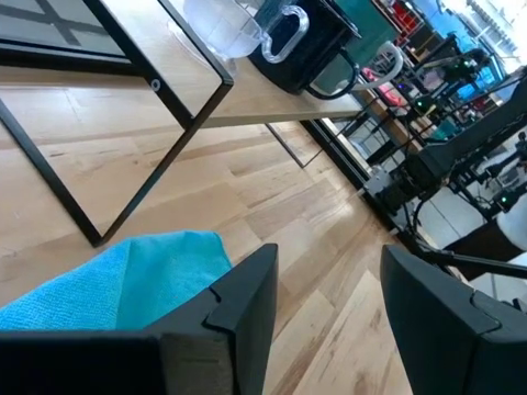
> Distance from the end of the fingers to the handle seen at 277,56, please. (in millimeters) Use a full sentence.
The separation between the fingertips and the handle seen at 277,56 measures 222 millimetres.
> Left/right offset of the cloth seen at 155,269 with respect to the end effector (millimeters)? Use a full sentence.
With respect to the gripper tips, the lateral displacement of the cloth seen at 155,269 is 133 millimetres to the left.
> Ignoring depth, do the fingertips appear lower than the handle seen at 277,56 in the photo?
Yes.
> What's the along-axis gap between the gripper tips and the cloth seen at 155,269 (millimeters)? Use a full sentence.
Depth-wise, along the approach, the cloth seen at 155,269 lies in front of the fingers by 160 millimetres.
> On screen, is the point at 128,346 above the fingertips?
No.
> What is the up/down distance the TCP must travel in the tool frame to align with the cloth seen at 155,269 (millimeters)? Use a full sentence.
In the gripper's frame, the cloth seen at 155,269 sits relative to its pointing line, up or down, at 98 millimetres down.
